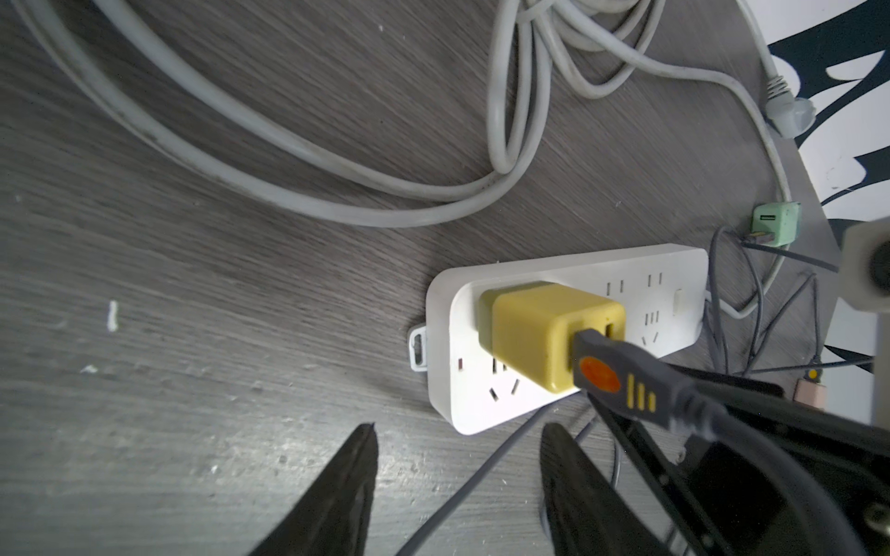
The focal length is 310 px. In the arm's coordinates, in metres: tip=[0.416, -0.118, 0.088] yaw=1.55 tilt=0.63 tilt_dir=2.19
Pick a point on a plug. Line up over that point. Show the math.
Plug: pixel (621, 379)
Where the gripper would land: (385, 365)
Error right in the picture ≈ 0.051 m
Error up in the picture ≈ 0.016 m (as if seen from straight overhead; perspective puts the point's pixel below the landing spot)
Picture right, in the arm's axes = (cos(yaw), sin(yaw)) = (cos(1.55), sin(1.55)) = (0.021, 1.000)
Picture up, in the arm's axes = (-sin(yaw), cos(yaw)) = (-1.000, 0.021)
Move = error right × picture right + error up × picture up = 0.051 × (0.021, 1.000) + 0.016 × (-1.000, 0.021) = (-0.015, 0.051) m
New position = tip + move = (0.416, -0.118) + (-0.015, 0.051) = (0.401, -0.067) m
Distance to move = √((-0.015)² + 0.051²) = 0.053 m
Lined up before moving (within 0.02 m)? 0.053 ≥ 0.02, so no
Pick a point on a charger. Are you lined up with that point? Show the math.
Charger: pixel (545, 332)
Where the gripper would land: (385, 365)
Error right in the picture ≈ 0.034 m
Error up in the picture ≈ 0.029 m
Picture right, in the arm's axes = (cos(yaw), sin(yaw)) = (cos(1.55), sin(1.55)) = (0.021, 1.000)
Picture up, in the arm's axes = (-sin(yaw), cos(yaw)) = (-1.000, 0.021)
Move = error right × picture right + error up × picture up = 0.034 × (0.021, 1.000) + 0.029 × (-1.000, 0.021) = (-0.028, 0.035) m
New position = tip + move = (0.416, -0.118) + (-0.028, 0.035) = (0.388, -0.083) m
Distance to move = √((-0.028)² + 0.035²) = 0.045 m
Lined up (within 0.02 m)? 0.045 ≥ 0.02, so no
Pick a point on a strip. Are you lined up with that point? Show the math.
Strip: pixel (673, 270)
Where the gripper would land: (385, 365)
Error right in the picture ≈ 0.197 m
Error up in the picture ≈ 0.034 m
Picture right, in the arm's axes = (cos(yaw), sin(yaw)) = (cos(1.55), sin(1.55)) = (0.021, 1.000)
Picture up, in the arm's axes = (-sin(yaw), cos(yaw)) = (-1.000, 0.021)
Move = error right × picture right + error up × picture up = 0.197 × (0.021, 1.000) + 0.034 × (-1.000, 0.021) = (-0.030, 0.198) m
New position = tip + move = (0.416, -0.118) + (-0.030, 0.198) = (0.386, 0.080) m
Distance to move = √((-0.030)² + 0.198²) = 0.200 m
Lined up (within 0.02 m)? 0.200 ≥ 0.02, so no
